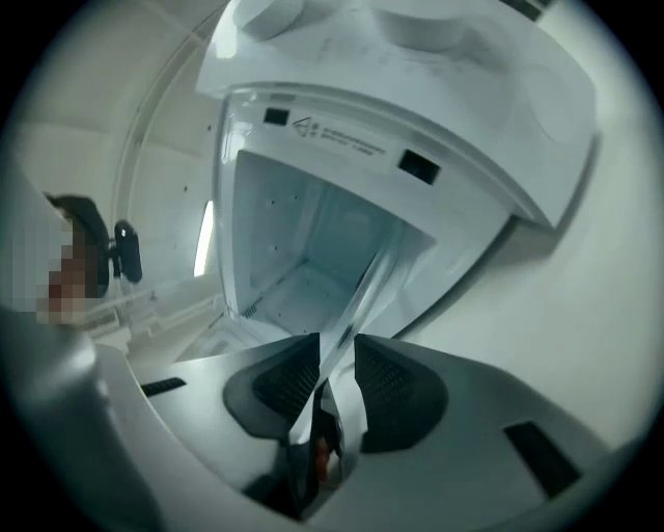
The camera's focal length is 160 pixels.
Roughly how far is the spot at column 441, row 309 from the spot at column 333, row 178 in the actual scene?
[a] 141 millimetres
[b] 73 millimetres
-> [a]
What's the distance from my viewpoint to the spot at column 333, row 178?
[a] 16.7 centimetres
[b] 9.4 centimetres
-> [b]
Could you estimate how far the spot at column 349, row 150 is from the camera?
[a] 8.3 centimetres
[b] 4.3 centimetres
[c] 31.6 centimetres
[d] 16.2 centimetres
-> [a]
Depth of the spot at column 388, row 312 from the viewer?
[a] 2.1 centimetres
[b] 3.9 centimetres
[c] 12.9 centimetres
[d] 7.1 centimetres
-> [c]
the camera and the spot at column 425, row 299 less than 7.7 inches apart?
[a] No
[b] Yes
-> [b]
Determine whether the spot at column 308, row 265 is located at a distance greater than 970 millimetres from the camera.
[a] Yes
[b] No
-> [b]
